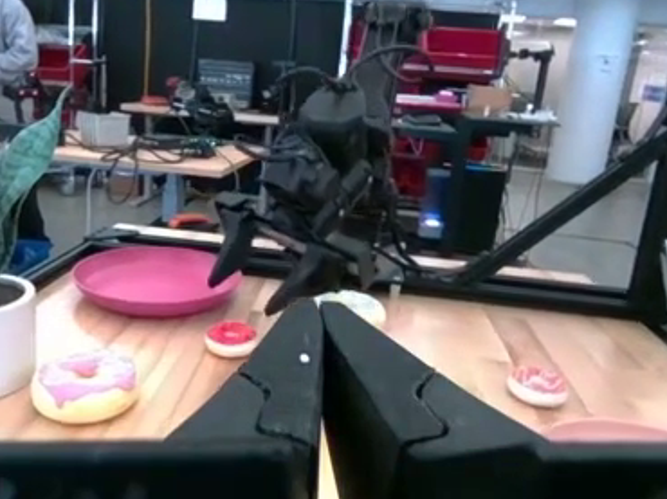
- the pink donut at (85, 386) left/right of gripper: Left
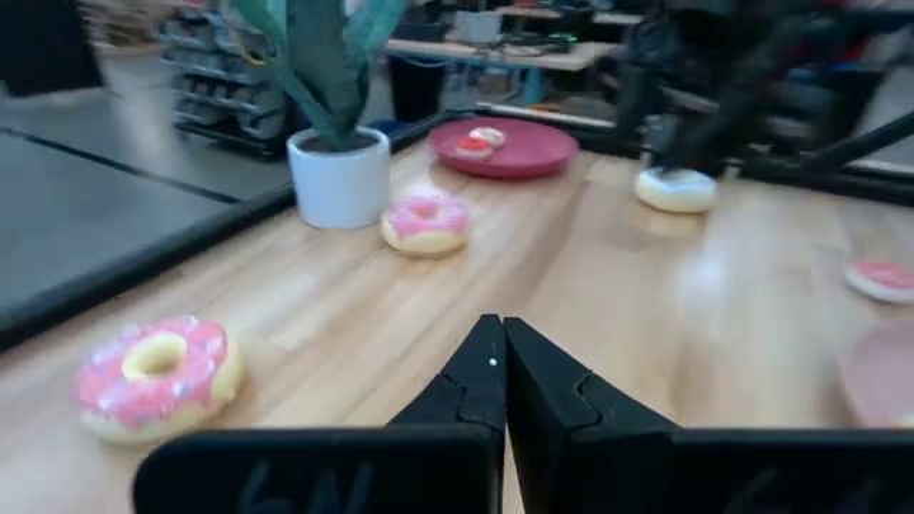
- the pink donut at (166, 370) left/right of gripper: Left
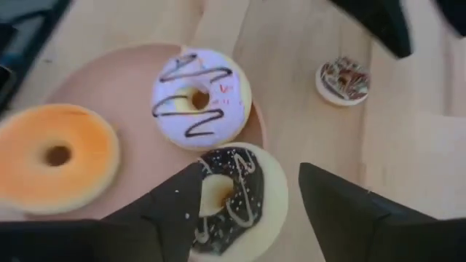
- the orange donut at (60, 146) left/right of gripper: Left
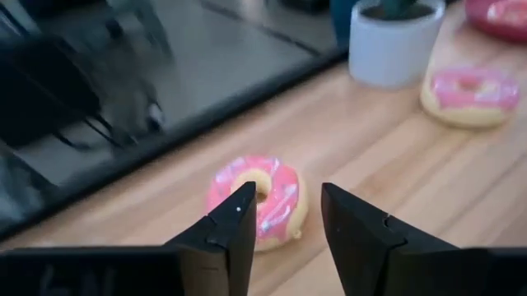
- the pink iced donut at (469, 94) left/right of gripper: Right
